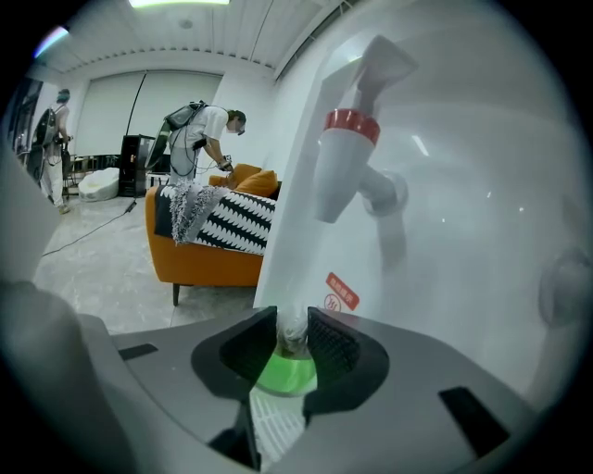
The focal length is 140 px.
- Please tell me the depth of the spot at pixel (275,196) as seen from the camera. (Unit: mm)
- approximately 746 mm
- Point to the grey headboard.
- not in view
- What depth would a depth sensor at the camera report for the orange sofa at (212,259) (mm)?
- approximately 479 mm
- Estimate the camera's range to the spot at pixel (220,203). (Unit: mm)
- approximately 416 mm
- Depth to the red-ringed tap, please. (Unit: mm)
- approximately 40 mm
